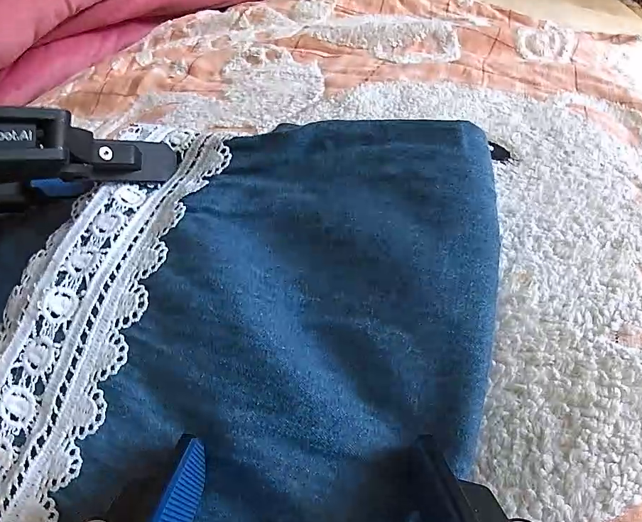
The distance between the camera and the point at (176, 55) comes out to 42.5 centimeters.
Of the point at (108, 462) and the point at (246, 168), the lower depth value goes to the point at (108, 462).
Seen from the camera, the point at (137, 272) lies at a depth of 14.5 centimeters.
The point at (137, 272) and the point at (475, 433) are 12.2 centimeters apart.
